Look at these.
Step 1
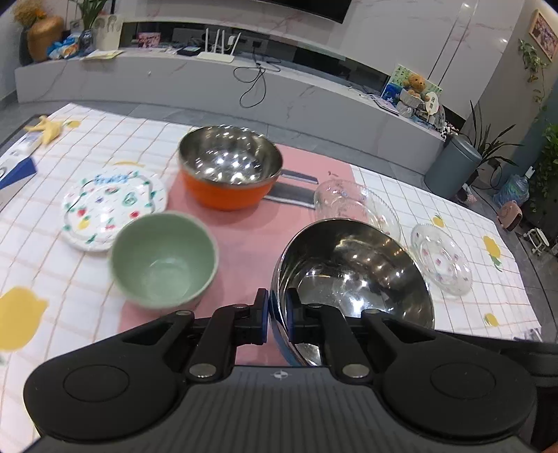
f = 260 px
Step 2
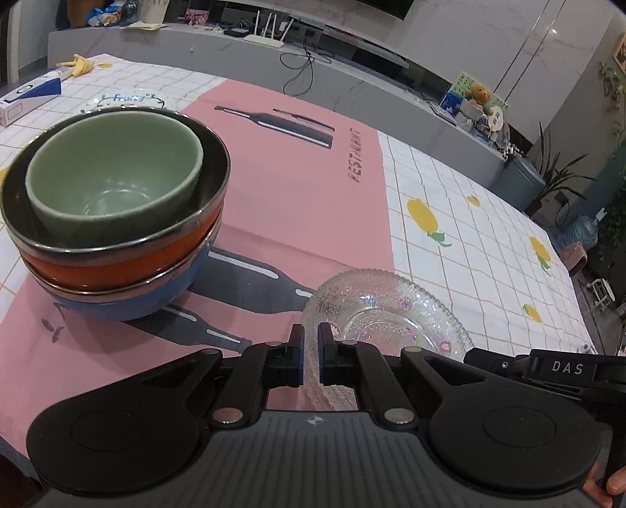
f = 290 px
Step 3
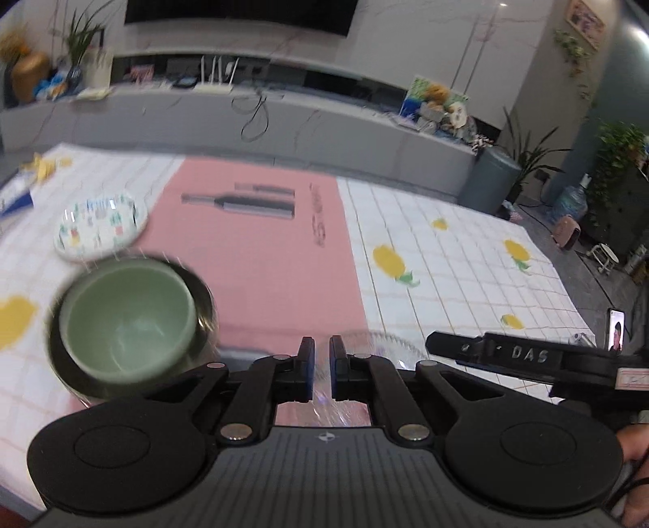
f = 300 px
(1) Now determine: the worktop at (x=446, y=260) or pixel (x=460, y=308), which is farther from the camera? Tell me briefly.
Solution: That's the worktop at (x=446, y=260).
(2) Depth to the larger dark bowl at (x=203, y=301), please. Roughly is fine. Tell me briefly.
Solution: Roughly 0.19 meters.
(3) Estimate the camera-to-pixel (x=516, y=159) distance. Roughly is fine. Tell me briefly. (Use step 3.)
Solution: About 1.61 meters from the camera.
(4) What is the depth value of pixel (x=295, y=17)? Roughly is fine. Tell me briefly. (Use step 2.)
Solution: Around 1.13 meters.
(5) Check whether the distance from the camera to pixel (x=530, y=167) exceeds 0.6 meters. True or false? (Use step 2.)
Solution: true
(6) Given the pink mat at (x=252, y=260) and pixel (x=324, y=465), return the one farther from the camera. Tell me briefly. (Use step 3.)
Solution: The pink mat at (x=252, y=260) is the farther one.
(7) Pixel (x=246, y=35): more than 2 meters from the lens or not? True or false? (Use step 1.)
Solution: false
